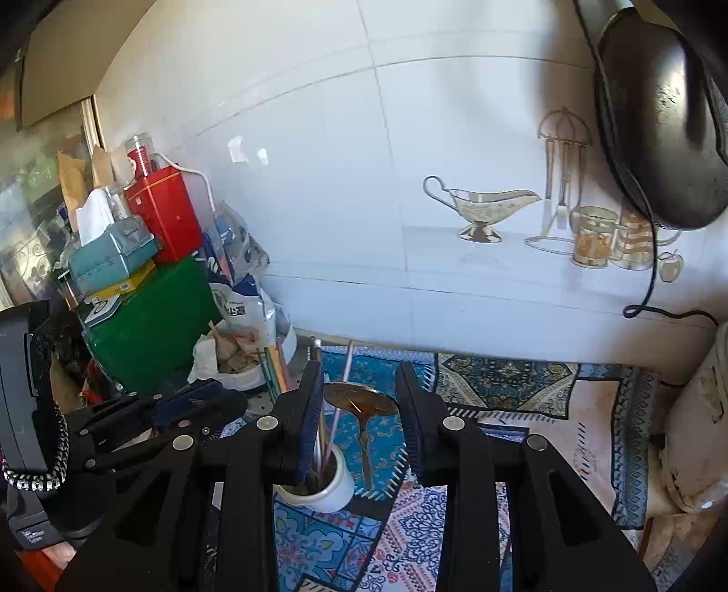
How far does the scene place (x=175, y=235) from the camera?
1.499ft

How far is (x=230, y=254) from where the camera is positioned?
1.119 ft

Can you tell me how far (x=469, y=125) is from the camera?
22.7 cm

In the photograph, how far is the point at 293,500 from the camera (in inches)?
9.74

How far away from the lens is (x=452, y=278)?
13.75 inches

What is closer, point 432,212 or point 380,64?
point 380,64

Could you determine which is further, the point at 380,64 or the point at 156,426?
the point at 380,64

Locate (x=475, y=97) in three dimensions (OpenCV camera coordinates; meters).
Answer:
(0.118, -0.201, 0.205)

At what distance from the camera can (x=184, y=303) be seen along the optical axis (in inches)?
18.85

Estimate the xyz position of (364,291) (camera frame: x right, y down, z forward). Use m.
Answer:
(0.012, -0.014, 0.429)

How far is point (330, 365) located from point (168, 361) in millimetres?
324

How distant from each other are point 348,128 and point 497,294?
276 mm

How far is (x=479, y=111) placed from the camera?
21.3 centimetres

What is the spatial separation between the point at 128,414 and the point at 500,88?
40.0 cm

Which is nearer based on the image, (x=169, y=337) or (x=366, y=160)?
(x=366, y=160)

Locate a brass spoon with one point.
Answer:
(362, 403)

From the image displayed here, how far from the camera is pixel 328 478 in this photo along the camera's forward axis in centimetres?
28.1

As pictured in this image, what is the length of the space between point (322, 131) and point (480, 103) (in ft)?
0.61
